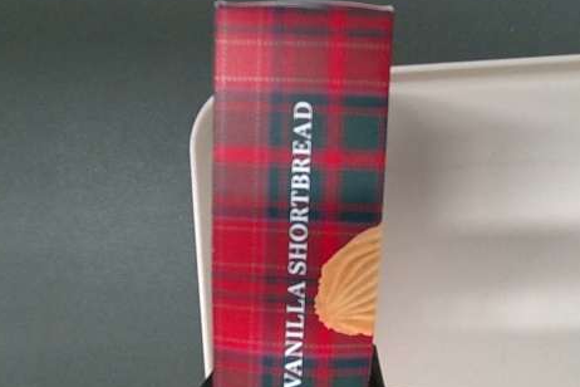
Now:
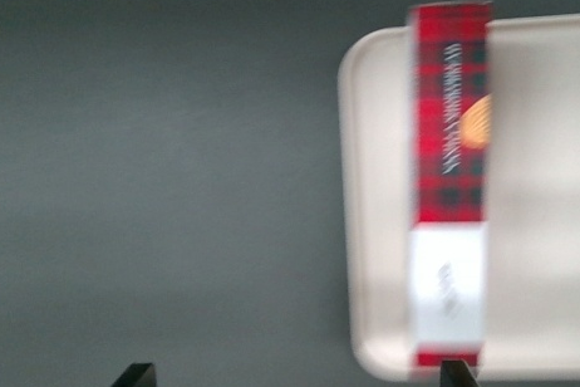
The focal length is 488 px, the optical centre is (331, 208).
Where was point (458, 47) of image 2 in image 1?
[316, 107]
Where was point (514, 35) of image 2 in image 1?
[444, 88]
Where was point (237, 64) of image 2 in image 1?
[43, 128]
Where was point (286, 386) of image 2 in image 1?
out of view
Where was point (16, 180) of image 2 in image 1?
out of view
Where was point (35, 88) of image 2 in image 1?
out of view
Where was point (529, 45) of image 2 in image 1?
[466, 102]
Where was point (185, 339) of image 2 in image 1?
out of view
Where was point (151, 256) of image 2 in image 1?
out of view
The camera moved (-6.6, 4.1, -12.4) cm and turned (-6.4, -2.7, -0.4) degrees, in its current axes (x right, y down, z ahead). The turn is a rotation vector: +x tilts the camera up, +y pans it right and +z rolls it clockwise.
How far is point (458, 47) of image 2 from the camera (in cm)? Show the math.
Same point in image 1: (316, 107)
Lens distortion: small
Corrected for the turn = (316, 107) rotated by (6.4, 2.7, 0.4) degrees = (340, 49)
Parallax in x = 340 - 458 = -118 px
Pixels from centre = 340 - 331 = 9 px
Depth = (focal length * move right - pixels from centre * move ahead) / parallax = (488 * (-6.6) - 9 * (-12.4)) / (-118) = (-3220.8 - (-111.6)) / (-118) = -3109.2 / (-118) = 26.3 cm
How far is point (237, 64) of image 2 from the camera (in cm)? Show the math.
Same point in image 1: (43, 128)
Lens distortion: small
Corrected for the turn = (43, 128) rotated by (6.4, 2.7, 0.4) degrees = (67, 72)
Parallax in x = 67 - 237 = -170 px
Pixels from centre = 67 - 331 = -264 px
Depth = (focal length * move right - pixels from centre * move ahead) / parallax = (488 * (-6.6) - (-264) * (-12.4)) / (-170) = (-3220.8 - 3273.6) / (-170) = -6494.4 / (-170) = 38.2 cm
